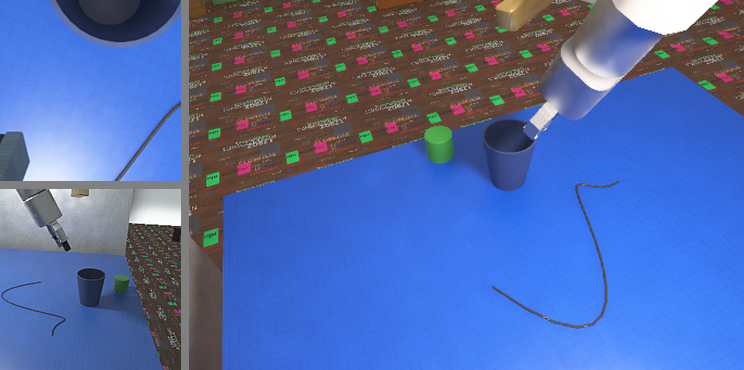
The distance between the camera and pixel 23,113 comes out to 281 mm.
The distance separating pixel 36,14 and pixel 107,16 is roughly 53 mm.
Straight-line distance, pixel 23,113 to pixel 51,164: 47 mm.
From the viewpoint of this photo, pixel 71,125 is 283 mm away.
Pixel 76,135 is at a depth of 285 mm.
Pixel 36,14 has a depth from the camera of 270 mm.
The distance separating pixel 76,135 and pixel 54,95 is roughly 36 mm.
Seen from the camera, pixel 54,95 lies at a depth of 279 mm.
